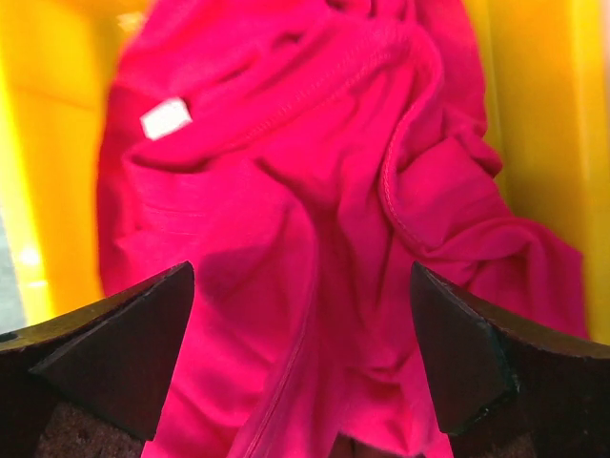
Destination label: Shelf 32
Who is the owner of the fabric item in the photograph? The photograph does not show who owns it.
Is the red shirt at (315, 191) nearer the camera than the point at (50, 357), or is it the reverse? point at (50, 357)
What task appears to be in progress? Possibly picking up a garment
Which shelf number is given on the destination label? Shelf 32
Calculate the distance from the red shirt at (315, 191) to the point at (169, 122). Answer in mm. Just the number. 86
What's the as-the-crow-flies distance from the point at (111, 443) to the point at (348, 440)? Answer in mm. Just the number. 124
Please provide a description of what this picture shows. A crumpled pinkish-red piece of fabric with stitched seams and a small white tag lies in a yellow container, with two dark gripper fingers in the foreground.
